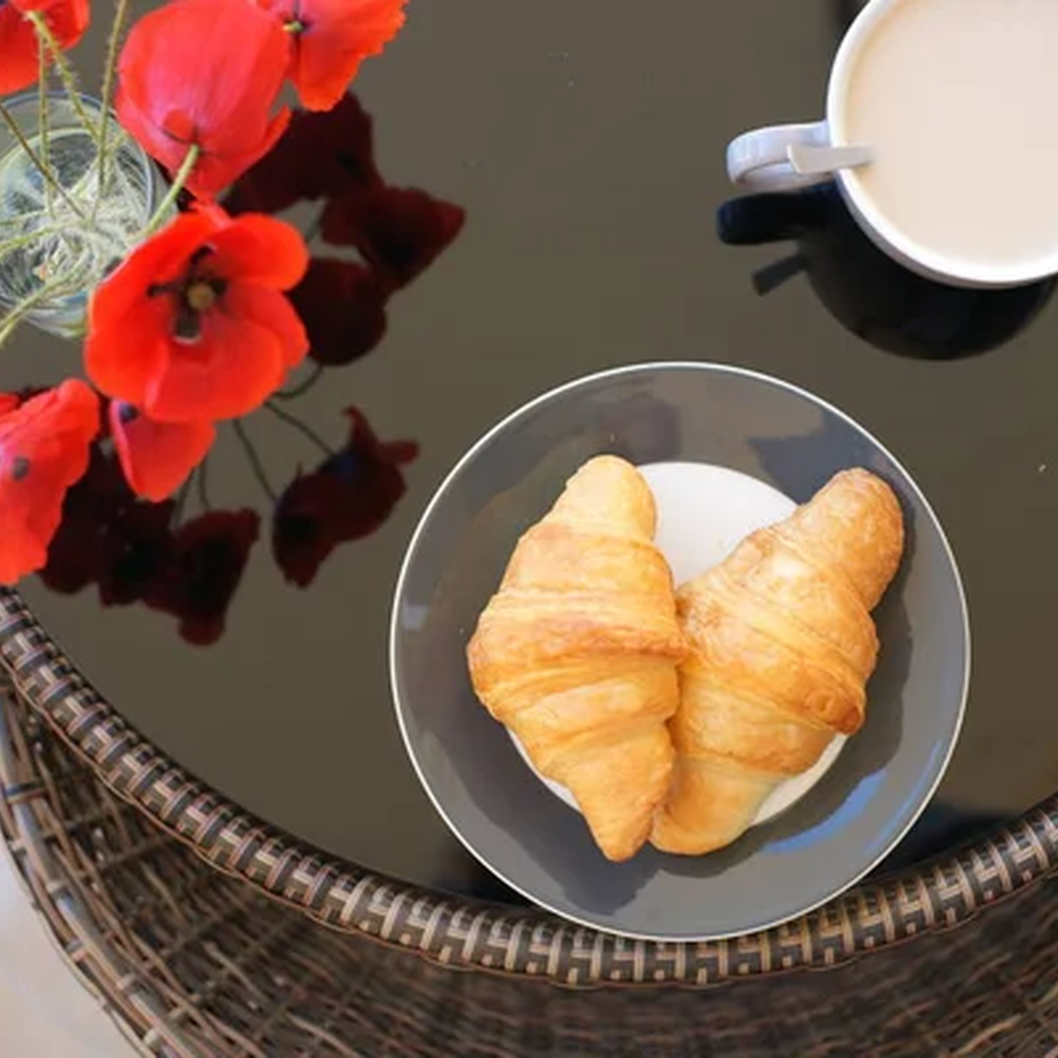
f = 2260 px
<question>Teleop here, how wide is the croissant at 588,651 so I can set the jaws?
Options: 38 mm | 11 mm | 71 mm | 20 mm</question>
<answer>71 mm</answer>
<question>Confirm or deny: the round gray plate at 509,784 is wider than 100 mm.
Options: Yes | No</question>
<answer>Yes</answer>
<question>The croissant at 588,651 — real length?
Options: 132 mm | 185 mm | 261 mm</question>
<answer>132 mm</answer>
